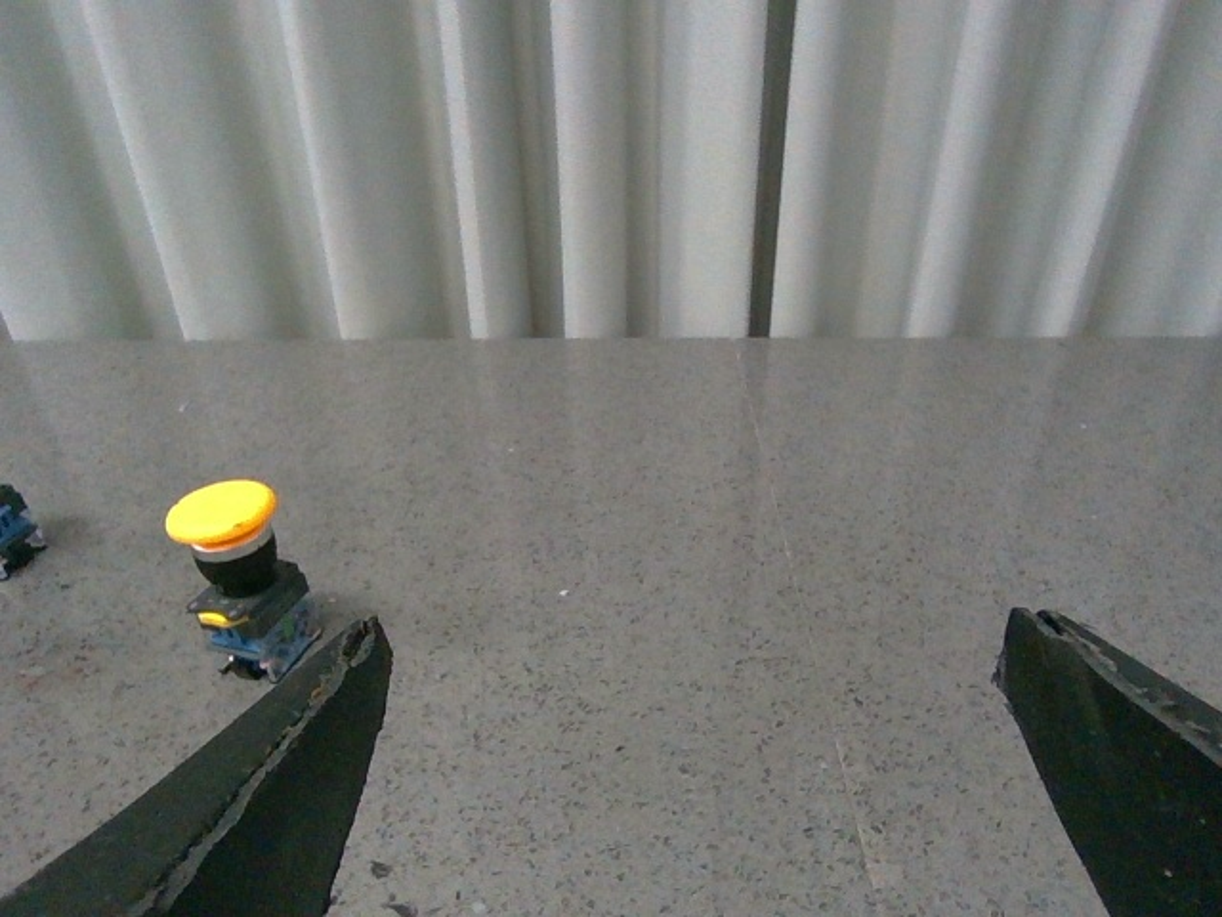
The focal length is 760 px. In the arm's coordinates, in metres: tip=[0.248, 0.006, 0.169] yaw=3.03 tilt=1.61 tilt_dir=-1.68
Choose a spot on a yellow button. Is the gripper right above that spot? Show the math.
Yellow button: pixel (235, 572)
Where the gripper would land: below the image
Offset right in the image ≈ -0.156 m
Offset up in the image ≈ 0.159 m
Image right, in the arm's axes = (cos(yaw), sin(yaw)) = (cos(3.03), sin(3.03)) = (-0.994, 0.111)
Image up, in the arm's axes = (-sin(yaw), cos(yaw)) = (-0.111, -0.994)
Move = offset right * image right + offset up * image up = -0.156 * (-0.994, 0.111) + 0.159 * (-0.111, -0.994) = (0.137, -0.175) m
Goal = tip + move = (0.248, 0.006) + (0.137, -0.175) = (0.385, -0.169) m
Length of the move = sqrt(0.137^2 + (-0.175)^2) = 0.222 m
Lined up (within 0.02 m)? 0.222 >= 0.02, so no
